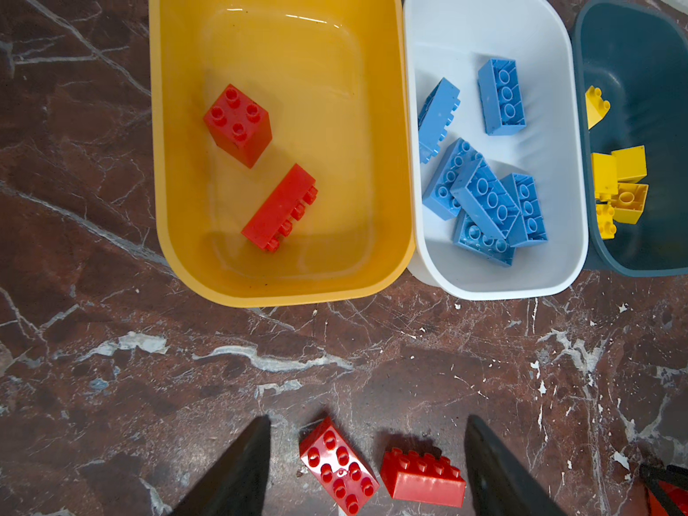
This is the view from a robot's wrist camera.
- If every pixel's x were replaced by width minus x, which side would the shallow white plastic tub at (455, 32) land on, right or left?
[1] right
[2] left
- [2]
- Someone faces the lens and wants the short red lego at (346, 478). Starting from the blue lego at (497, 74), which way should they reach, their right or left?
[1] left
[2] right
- [2]
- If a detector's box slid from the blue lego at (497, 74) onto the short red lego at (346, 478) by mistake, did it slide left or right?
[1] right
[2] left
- [2]
